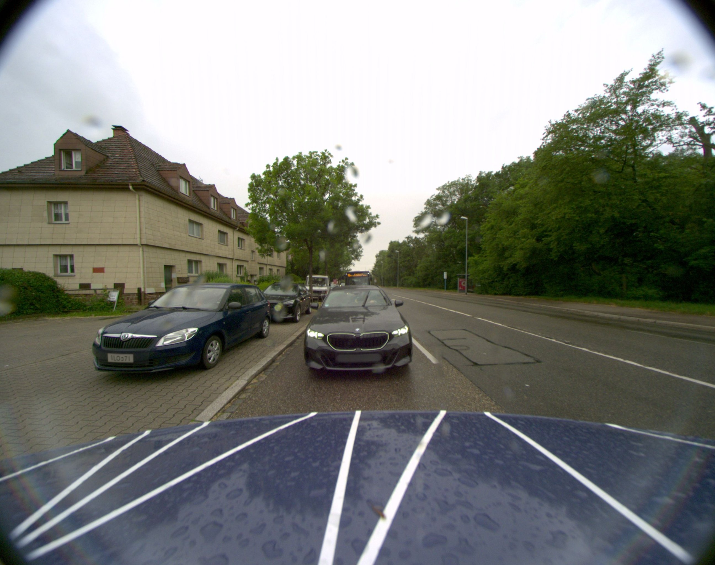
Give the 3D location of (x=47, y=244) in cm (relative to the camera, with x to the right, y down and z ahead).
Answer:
(-1561, -204, 1259)

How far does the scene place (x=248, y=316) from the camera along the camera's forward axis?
18.6 feet

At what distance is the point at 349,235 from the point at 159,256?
10727 millimetres

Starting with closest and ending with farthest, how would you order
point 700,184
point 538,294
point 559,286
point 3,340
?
1. point 3,340
2. point 700,184
3. point 559,286
4. point 538,294

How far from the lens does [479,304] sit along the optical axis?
57.6ft

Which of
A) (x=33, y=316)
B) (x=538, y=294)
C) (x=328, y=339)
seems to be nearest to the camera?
(x=328, y=339)

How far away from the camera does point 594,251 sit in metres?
17.3

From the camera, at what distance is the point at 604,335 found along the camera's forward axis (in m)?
7.42

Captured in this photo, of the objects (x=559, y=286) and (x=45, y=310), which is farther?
(x=559, y=286)

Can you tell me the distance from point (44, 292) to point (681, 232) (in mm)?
32484

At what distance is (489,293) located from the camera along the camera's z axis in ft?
106

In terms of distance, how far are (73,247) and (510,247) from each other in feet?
107

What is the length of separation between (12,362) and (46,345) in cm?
167

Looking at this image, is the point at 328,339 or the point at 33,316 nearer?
the point at 328,339

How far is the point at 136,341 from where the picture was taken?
11.8 feet

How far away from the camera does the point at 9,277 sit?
1000cm

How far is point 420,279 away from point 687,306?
51191mm

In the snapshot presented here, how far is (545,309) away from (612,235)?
540 centimetres

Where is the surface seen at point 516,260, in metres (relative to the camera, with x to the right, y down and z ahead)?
(14.55, -2.25, 23.17)

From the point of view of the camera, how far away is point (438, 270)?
158 feet

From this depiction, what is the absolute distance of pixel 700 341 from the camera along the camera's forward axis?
6.86m

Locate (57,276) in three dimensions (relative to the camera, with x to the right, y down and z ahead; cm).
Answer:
(-1553, -44, 1293)

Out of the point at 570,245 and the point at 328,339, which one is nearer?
the point at 328,339
